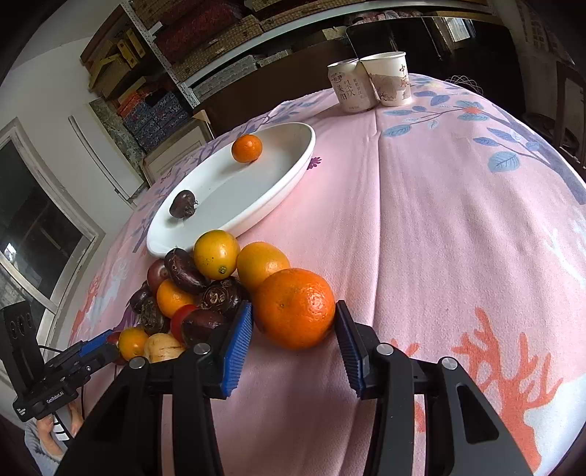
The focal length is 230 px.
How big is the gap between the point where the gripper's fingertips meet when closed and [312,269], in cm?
3.8

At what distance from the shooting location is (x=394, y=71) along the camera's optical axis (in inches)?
8.69

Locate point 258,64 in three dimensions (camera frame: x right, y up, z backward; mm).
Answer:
(-195, 978, -886)

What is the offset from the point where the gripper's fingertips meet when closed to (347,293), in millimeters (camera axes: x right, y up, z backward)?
(31, 10, -4)

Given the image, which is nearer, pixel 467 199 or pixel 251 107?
pixel 467 199

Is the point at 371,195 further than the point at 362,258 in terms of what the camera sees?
Yes

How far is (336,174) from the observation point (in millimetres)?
217

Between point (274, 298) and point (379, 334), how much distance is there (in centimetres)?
5.9

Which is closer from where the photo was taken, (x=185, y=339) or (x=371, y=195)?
(x=185, y=339)

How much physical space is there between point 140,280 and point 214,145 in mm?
408

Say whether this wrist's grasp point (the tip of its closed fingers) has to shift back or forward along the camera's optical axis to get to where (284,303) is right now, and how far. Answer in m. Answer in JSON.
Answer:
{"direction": "back", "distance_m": 0.019}

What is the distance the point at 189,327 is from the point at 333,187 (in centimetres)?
16.8

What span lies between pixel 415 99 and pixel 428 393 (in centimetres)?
37.0

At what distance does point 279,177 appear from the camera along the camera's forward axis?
0.25 m

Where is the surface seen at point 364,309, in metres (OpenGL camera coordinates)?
(0.039, -0.034, -0.121)

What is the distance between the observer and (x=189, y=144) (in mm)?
1129

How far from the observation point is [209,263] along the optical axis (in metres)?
0.15

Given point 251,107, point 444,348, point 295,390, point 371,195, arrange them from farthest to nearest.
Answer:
point 251,107 → point 371,195 → point 295,390 → point 444,348

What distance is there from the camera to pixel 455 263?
109mm

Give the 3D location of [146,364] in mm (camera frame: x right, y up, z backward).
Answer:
(-56, -43, -64)

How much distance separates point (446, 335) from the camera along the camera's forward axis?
9.0 cm

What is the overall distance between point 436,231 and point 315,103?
0.42 m

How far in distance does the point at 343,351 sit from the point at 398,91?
344mm

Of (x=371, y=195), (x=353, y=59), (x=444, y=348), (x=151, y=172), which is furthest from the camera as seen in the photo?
(x=151, y=172)

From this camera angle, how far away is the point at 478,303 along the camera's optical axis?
89mm

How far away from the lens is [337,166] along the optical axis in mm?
225

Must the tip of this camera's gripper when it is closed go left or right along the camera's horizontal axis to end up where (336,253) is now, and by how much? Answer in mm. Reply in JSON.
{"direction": "right", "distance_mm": 28}
